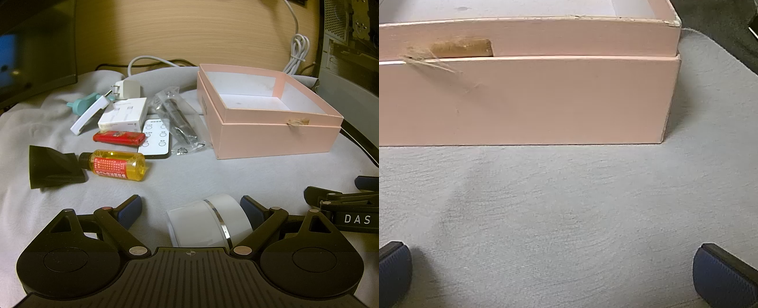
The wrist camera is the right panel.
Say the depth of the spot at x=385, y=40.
6.2 inches
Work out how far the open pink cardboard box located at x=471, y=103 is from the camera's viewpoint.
7.0 inches
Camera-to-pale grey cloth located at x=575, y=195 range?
6.7 inches
